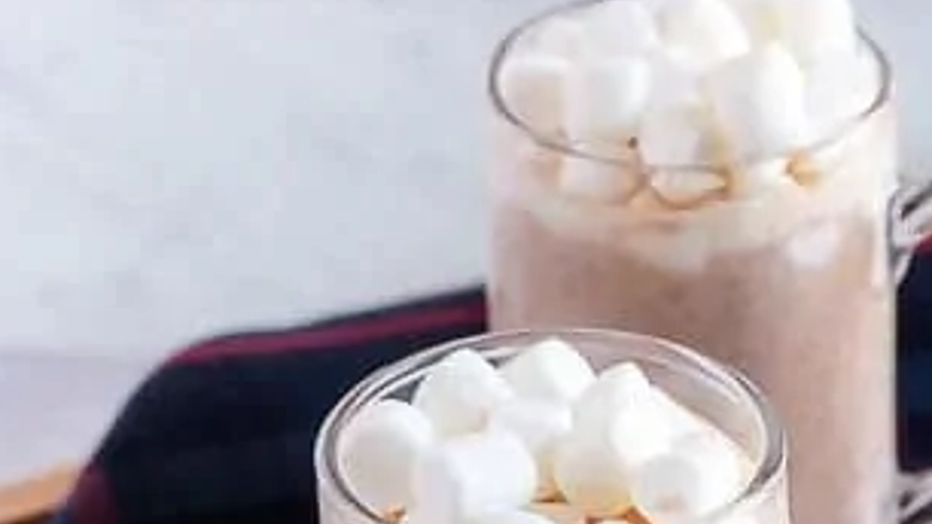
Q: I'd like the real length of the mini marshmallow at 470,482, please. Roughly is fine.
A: 2 centimeters.
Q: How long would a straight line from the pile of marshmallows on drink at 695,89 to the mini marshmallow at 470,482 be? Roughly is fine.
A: 14 centimeters.
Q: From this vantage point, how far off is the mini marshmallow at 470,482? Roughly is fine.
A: 79 centimeters.
